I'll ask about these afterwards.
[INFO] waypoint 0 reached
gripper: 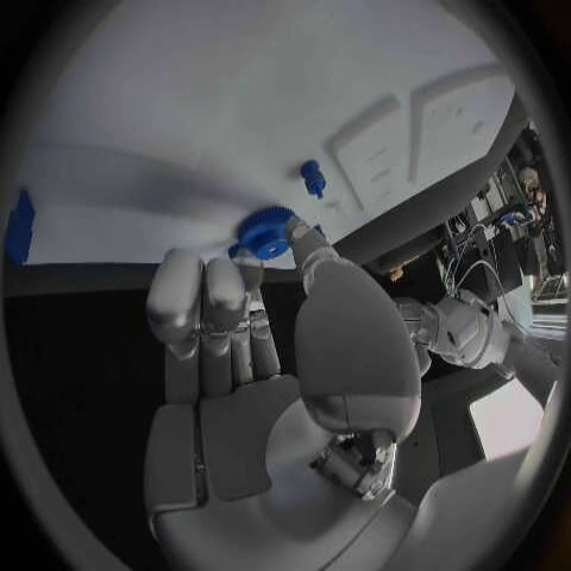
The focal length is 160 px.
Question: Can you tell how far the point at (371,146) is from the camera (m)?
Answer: Approx. 0.083 metres.

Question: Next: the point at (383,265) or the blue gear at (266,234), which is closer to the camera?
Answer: The blue gear at (266,234).

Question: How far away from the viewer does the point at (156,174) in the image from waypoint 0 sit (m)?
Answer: Approx. 0.061 metres.

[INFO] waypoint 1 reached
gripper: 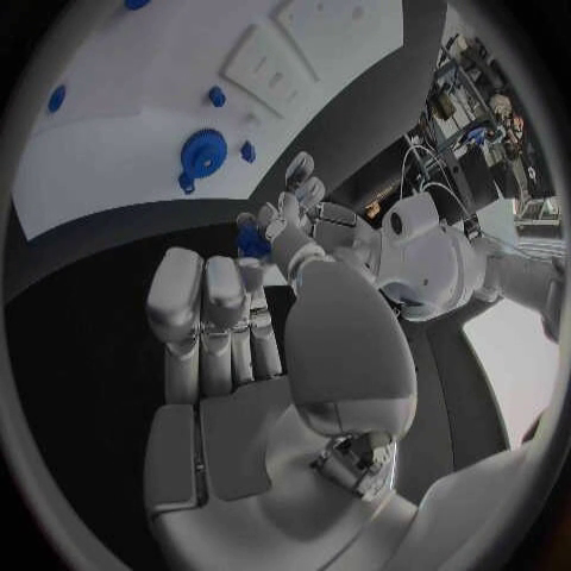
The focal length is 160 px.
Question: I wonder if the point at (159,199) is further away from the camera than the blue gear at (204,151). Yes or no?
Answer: Yes.

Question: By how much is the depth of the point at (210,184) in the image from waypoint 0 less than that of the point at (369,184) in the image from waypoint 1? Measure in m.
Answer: 0.974 metres.

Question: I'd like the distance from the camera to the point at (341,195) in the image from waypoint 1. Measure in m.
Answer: Approx. 1.159 metres.

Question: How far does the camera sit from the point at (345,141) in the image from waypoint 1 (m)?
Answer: Approx. 0.314 metres.

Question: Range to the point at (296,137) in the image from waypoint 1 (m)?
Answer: Approx. 0.239 metres.

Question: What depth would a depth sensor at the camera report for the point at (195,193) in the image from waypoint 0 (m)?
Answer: Approx. 0.086 metres.

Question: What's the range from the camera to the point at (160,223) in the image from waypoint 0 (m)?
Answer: Approx. 0.093 metres.

